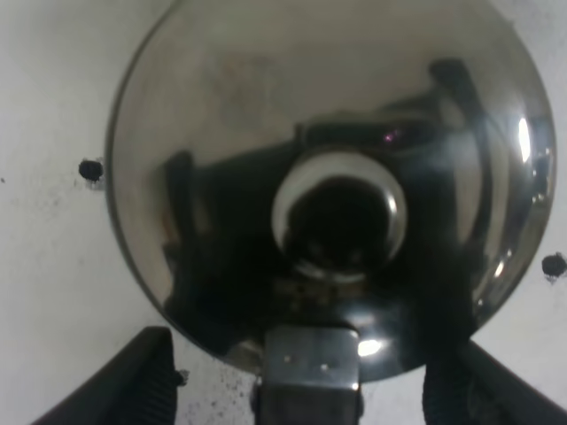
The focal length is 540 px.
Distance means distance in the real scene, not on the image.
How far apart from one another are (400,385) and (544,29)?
0.417ft

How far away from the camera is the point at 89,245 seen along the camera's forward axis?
0.186m

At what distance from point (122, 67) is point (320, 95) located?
10.1 cm

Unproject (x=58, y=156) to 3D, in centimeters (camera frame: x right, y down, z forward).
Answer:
(-7.4, -1.8, 17.8)

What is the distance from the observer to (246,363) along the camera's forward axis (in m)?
0.094

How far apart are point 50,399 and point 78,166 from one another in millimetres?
89

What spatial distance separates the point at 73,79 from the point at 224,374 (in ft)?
0.372

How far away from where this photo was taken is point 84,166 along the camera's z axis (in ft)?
0.586

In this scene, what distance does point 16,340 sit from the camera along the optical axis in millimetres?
195

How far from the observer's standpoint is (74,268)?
0.188m

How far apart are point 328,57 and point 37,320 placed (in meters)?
0.153

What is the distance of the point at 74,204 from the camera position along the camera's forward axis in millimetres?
182

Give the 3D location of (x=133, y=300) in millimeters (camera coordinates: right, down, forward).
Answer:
(-53, 32, 190)

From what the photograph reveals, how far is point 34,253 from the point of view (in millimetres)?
187

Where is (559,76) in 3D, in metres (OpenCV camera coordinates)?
(0.085, -0.041, 0.168)

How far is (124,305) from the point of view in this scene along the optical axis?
0.625 ft

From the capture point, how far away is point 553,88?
0.168m
